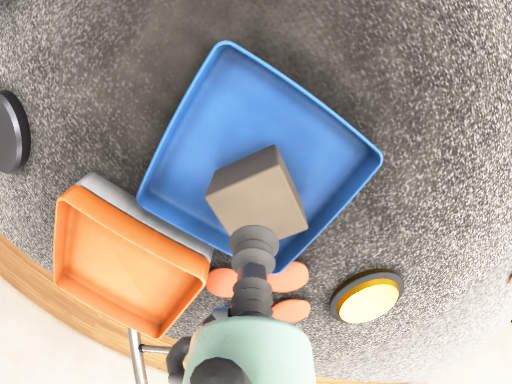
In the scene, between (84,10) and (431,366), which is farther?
(431,366)

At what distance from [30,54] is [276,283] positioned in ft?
1.269

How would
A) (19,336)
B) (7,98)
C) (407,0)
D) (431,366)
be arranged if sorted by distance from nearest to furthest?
(407,0) < (7,98) < (431,366) < (19,336)

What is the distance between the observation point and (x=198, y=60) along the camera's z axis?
0.183 metres

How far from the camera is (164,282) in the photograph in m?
0.256

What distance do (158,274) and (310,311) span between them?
215mm

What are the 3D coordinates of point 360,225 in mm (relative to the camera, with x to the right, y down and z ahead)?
(113, 36, 256)

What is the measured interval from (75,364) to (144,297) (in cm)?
256.7

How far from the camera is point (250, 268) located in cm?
9.9

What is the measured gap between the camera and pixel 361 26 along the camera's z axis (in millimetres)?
165

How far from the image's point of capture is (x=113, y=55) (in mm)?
177

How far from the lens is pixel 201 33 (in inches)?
6.78

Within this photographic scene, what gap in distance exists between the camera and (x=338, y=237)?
26.4 centimetres

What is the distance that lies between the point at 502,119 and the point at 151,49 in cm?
38.3

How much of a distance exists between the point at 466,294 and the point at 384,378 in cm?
37.6

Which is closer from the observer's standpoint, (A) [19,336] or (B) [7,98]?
(B) [7,98]

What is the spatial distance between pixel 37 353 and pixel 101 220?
2.715 meters

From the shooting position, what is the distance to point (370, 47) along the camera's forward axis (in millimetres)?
173

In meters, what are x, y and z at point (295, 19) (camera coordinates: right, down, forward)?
(0.031, -0.137, 0.166)

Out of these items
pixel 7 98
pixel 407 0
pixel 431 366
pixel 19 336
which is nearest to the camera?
pixel 407 0

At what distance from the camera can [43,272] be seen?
144.0 cm

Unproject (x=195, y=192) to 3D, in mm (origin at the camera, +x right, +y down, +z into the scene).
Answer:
(-58, 0, 237)
